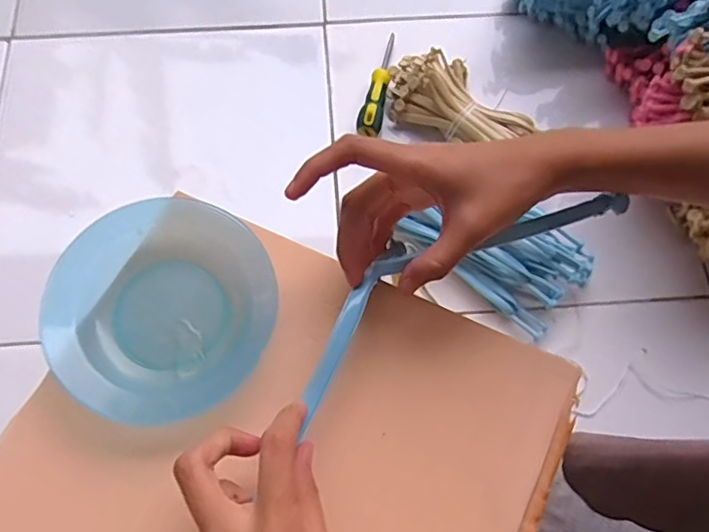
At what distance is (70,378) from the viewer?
313mm

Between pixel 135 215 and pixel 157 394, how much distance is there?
0.354 feet

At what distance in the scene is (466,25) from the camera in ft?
2.564

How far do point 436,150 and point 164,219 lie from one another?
0.170 metres

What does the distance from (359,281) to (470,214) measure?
0.247ft

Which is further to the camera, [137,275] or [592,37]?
[592,37]

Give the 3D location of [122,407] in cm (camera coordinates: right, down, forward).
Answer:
(-12.8, 7.8, 31.4)

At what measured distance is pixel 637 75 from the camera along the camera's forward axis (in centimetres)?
65.3

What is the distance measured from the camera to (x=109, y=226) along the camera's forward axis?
34.3cm

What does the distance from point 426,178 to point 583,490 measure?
27.3cm

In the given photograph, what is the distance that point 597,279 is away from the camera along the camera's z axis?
1.994ft

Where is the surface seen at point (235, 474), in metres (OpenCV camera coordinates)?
(-0.061, 0.107, 0.295)

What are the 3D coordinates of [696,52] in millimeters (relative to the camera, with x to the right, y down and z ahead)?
(323, -201, 540)

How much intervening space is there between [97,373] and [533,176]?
262mm

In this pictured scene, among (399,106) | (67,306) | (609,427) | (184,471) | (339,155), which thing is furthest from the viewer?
(399,106)

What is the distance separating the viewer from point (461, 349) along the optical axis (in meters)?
0.337

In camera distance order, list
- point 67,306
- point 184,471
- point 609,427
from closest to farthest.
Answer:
point 184,471, point 67,306, point 609,427

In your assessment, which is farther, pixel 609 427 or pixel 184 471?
pixel 609 427

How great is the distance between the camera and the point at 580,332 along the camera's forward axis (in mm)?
599

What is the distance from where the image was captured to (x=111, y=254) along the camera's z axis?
0.341 m

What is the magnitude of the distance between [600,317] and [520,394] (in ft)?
1.046

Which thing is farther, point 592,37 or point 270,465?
point 592,37

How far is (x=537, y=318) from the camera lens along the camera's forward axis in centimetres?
59.2
